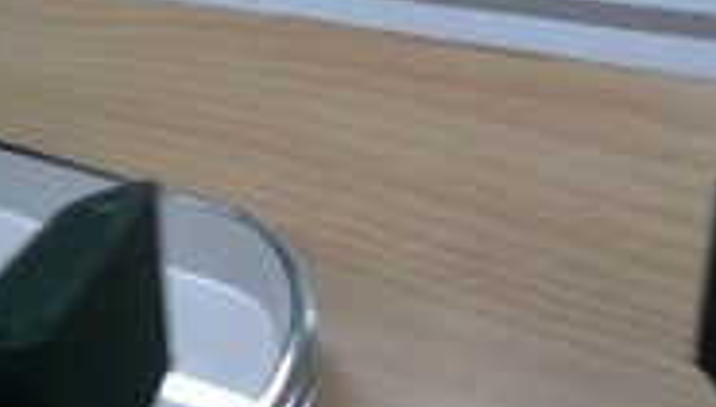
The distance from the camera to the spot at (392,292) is 19 cm.
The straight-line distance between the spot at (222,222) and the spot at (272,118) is 7 cm.
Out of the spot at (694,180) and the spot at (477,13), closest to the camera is the spot at (694,180).
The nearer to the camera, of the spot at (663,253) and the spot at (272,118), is the spot at (663,253).
